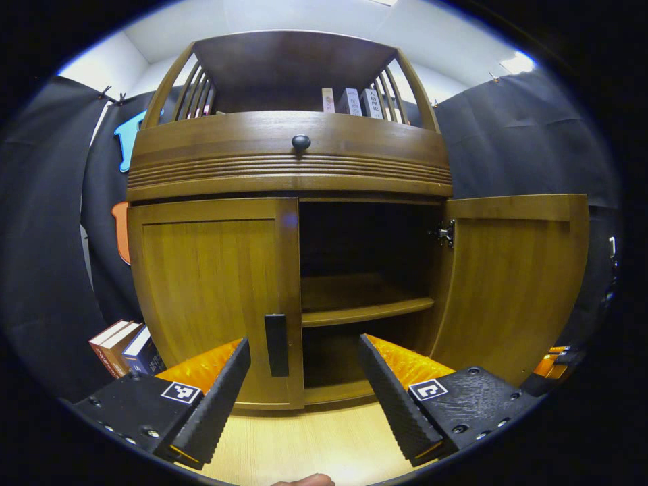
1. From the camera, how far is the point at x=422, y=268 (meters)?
0.414 m
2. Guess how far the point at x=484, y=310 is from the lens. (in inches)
9.8 in
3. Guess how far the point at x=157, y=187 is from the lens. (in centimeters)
23.2 cm
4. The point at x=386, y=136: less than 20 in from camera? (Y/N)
Y
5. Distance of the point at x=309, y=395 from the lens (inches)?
15.3 in
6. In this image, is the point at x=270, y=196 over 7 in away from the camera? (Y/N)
Y
